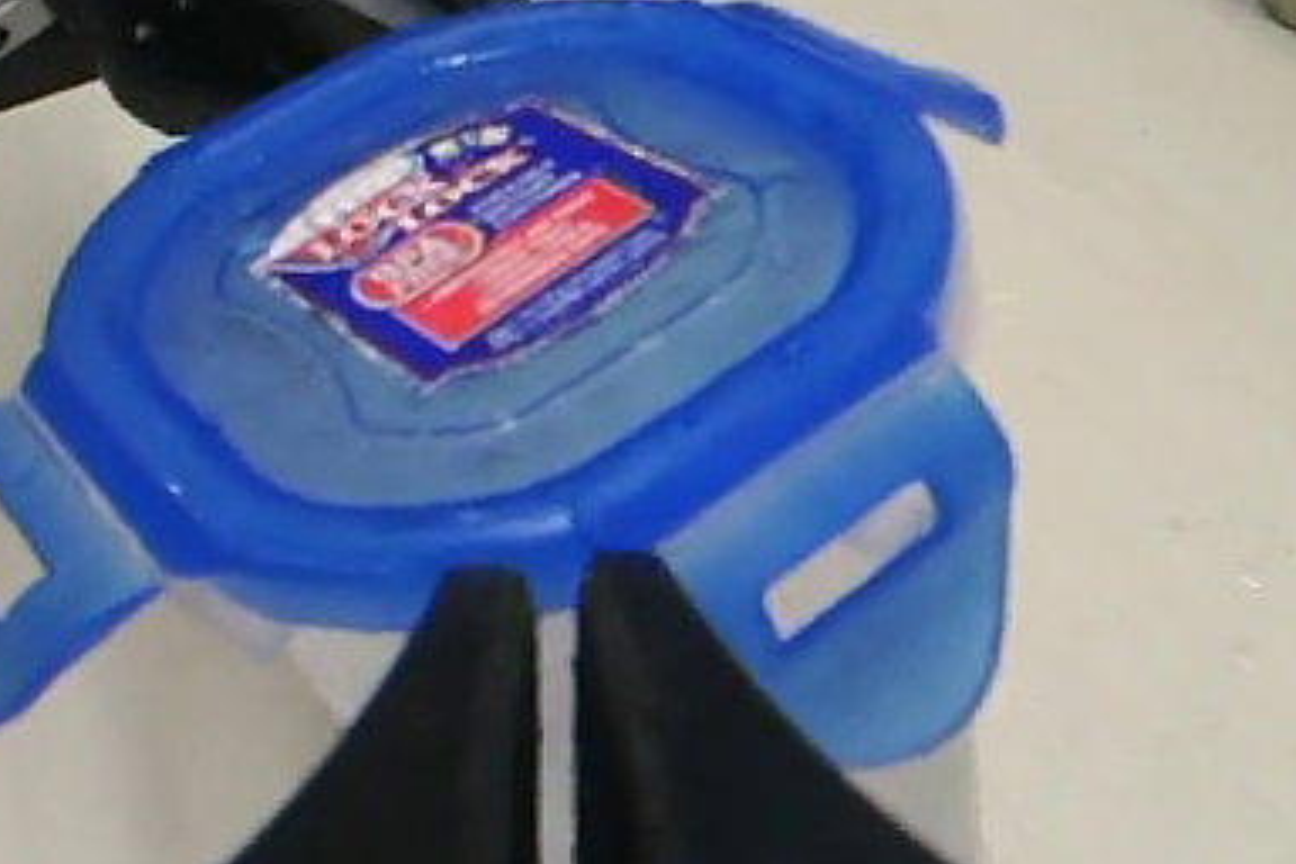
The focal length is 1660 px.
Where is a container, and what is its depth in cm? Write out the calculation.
Pixel: (538, 291)
Edge pixels: (108, 212), (965, 733)
Span in pixels = sqrt((965 - 108)^2 + (733 - 212)^2) = 1003 px
Real span ≈ 10.1 cm
Depth = focal length * real span / span in pixels = 1660 * 10.1 / 1003 = 16.7 cm
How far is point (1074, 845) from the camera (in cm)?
28.8
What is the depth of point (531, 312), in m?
0.156
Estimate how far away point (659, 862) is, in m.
0.076
